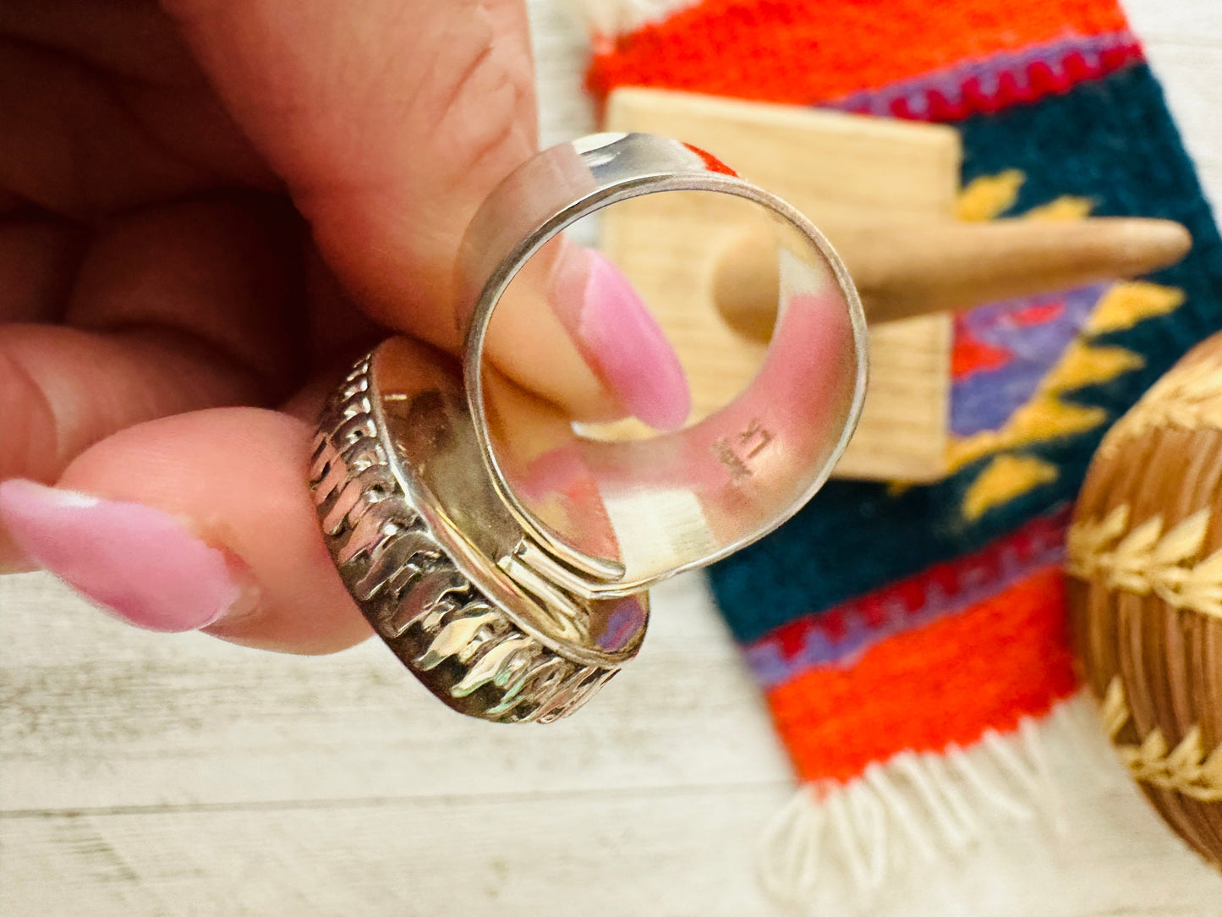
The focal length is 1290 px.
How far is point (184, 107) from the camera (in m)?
0.076
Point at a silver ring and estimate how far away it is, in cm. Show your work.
Pixel: (485, 496)
Edge pixels: (383, 637), (813, 227)
Span in pixels = sqrt((813 - 383)**2 + (637 - 227)**2) = 594 px
Physical span ~ 2.8 cm
Depth = focal length * physical span / span in pixels = 1290 * 2.8 / 594 = 6.1 cm
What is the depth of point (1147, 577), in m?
0.091
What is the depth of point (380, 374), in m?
0.062
